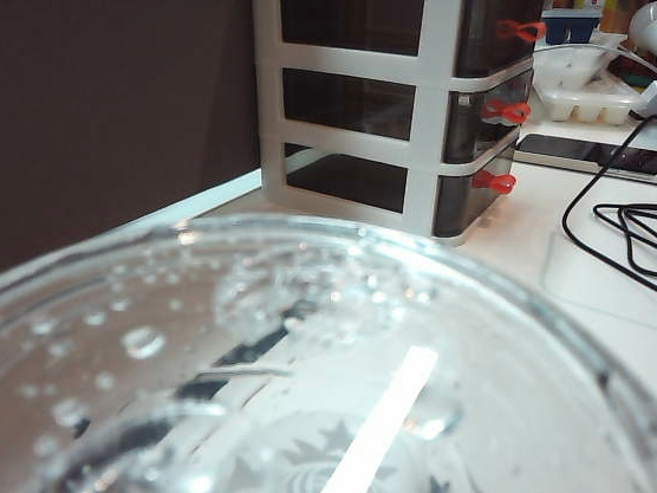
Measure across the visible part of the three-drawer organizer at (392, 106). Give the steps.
Real size ≈ 18.2 cm
Opposite edges: (260, 121), (524, 121)
Size in pixels = 524 − 260 = 264 px
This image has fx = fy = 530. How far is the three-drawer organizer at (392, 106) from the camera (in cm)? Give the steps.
Distance from the camera = focal length × real size ÷ size in pixels = 530 × 18.2 ÷ 264 = 36.5 cm
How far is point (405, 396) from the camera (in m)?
0.229
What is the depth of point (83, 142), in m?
0.287
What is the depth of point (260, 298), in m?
0.301
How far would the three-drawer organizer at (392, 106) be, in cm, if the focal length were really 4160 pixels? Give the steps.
Distance from the camera = focal length × real size ÷ size in pixels = 4160 × 18.2 ÷ 264 = 286.8 cm
